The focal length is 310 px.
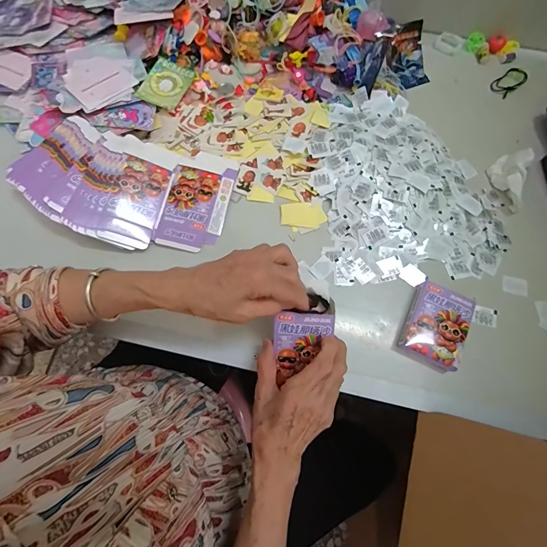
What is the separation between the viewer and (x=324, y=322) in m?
0.334

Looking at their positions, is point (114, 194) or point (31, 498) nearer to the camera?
point (31, 498)

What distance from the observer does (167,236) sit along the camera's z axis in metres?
0.427

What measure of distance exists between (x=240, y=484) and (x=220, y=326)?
0.197 meters

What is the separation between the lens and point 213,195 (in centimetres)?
44.4

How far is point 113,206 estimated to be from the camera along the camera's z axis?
1.343 ft

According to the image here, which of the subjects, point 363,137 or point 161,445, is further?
point 363,137

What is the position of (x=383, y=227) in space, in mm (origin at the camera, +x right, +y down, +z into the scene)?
(149, -62, 425)

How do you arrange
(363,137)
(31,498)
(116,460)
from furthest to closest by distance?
(363,137) → (116,460) → (31,498)

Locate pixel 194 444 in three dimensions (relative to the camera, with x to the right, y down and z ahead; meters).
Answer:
(-0.093, 0.201, 0.368)

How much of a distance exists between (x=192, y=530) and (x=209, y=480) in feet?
0.250

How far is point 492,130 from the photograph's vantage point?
1.627 feet

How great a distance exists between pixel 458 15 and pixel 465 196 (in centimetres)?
43.5

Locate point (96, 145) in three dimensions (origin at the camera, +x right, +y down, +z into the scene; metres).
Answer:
(-0.241, -0.174, 0.427)

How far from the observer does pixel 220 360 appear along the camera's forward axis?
1.267 feet

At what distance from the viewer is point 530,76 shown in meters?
0.516

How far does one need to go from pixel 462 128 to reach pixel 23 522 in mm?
667

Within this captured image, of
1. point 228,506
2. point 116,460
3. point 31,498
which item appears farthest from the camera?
point 228,506

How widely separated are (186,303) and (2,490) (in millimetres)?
159

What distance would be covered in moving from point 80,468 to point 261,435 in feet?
0.495

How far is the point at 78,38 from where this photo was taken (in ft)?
1.719

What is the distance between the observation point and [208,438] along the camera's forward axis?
1.234 feet

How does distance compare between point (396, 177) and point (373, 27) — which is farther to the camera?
point (373, 27)
